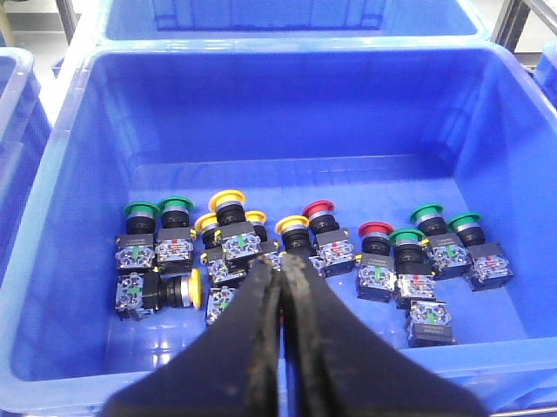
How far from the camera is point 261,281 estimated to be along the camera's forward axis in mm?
107

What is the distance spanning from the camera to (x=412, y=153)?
1.837ft

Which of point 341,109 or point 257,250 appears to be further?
point 341,109

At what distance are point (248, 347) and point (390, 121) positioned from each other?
0.472 meters

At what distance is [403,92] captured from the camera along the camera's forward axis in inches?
18.91

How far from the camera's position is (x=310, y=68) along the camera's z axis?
44.2 centimetres

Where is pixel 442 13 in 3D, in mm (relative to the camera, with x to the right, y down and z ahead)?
(207, -223, 545)

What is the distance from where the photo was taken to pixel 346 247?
17.26 inches

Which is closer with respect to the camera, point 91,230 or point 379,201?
point 91,230

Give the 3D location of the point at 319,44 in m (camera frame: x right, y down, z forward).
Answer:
(0.041, -0.147, 0.434)

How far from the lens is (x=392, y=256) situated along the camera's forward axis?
44.4 centimetres

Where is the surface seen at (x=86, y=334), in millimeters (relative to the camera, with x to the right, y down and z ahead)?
(-152, 115, 339)

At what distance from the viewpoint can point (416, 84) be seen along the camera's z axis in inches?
18.64

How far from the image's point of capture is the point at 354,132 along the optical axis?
1.709ft

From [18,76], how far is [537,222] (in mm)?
485

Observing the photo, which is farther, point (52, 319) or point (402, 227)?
point (402, 227)

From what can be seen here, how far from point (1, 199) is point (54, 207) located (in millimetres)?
55

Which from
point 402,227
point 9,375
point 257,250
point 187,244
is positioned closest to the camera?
point 9,375

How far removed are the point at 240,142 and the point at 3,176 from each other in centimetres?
25.1

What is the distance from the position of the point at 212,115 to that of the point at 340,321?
0.418m

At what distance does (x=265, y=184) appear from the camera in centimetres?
52.0

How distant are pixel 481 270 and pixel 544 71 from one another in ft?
0.712

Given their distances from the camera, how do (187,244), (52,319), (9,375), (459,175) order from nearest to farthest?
1. (9,375)
2. (52,319)
3. (187,244)
4. (459,175)
